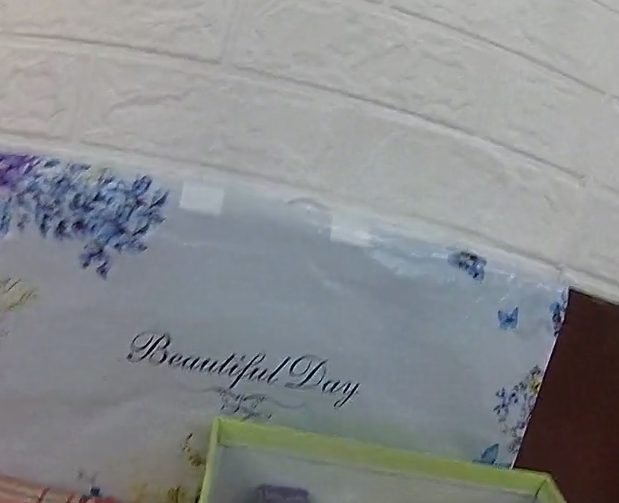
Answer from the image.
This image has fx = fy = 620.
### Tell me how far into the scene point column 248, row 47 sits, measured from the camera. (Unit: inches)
About 17.1 in

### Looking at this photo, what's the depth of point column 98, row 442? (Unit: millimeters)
About 449 mm

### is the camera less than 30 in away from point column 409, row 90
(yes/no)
Yes

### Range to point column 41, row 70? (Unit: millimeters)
About 420 mm

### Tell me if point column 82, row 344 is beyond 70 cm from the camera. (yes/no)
No

